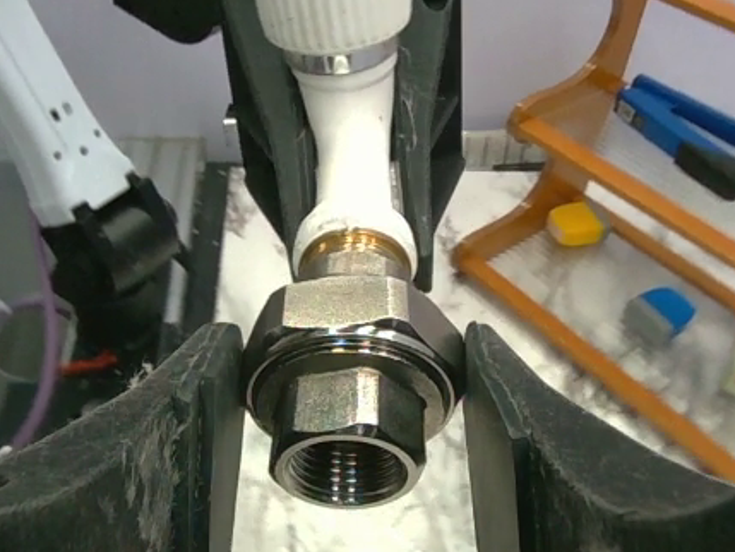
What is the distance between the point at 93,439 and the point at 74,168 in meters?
0.45

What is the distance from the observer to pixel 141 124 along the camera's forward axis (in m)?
0.83

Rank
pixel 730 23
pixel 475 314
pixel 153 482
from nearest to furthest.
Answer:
pixel 153 482 < pixel 730 23 < pixel 475 314

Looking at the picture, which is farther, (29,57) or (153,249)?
(153,249)

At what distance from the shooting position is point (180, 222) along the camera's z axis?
2.433 feet

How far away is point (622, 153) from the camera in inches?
23.93

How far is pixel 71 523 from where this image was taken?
6.5cm

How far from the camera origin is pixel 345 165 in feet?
0.57

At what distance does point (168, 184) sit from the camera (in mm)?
782

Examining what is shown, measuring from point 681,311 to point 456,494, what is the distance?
261 millimetres

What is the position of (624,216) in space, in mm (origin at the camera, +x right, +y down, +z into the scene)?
(267, -62, 765)

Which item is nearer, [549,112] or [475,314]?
[549,112]

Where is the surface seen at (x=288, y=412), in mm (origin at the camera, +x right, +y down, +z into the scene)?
(-13, 22, 123)

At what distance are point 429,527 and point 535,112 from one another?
34.0 cm

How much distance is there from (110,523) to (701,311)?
2.300ft

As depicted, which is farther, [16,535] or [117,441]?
[117,441]

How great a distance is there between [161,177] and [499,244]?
36.1cm

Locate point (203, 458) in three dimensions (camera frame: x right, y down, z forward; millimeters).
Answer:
(-23, 26, 107)

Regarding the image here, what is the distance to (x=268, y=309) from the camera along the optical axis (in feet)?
0.44

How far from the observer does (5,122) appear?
0.49 meters

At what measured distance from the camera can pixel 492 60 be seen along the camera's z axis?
802 millimetres

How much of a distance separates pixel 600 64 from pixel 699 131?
0.10 meters

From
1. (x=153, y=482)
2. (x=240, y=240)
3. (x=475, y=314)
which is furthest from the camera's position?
(x=240, y=240)
